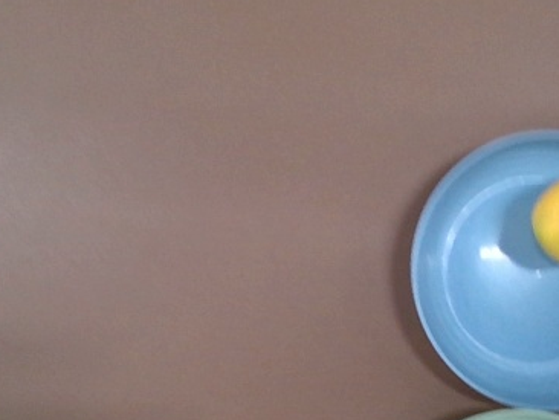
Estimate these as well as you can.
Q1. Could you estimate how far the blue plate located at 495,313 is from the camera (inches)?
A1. 16.4 inches

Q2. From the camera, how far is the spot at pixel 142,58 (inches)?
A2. 17.8 inches

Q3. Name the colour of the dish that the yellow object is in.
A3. Blue

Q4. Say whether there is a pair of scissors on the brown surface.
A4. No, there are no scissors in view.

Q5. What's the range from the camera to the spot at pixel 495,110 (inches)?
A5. 17.6 inches

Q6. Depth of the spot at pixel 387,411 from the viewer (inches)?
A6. 16.5 inches

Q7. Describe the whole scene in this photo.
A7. A plain brown surface fills most of the view. At the right edge is a shiny blue round dish, partly cut off, with a yellow rounded object in it. A sliver of something pale green shows at the bottom right.

